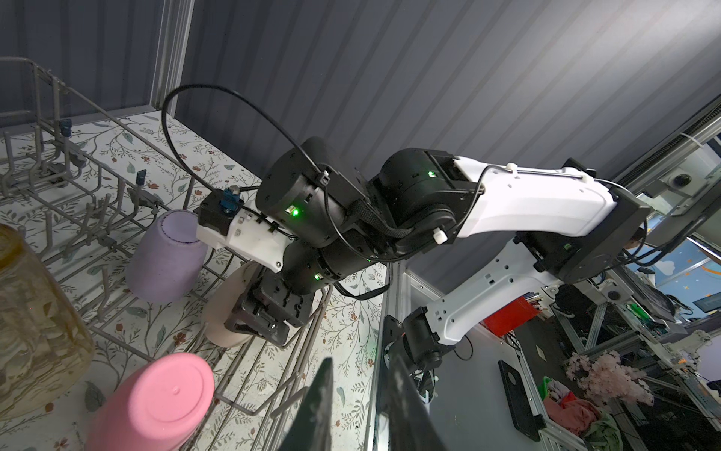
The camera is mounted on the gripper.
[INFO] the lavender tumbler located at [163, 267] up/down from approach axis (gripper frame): Down by 9 centimetres
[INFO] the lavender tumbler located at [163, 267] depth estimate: 30 centimetres
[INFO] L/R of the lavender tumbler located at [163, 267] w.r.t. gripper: Left
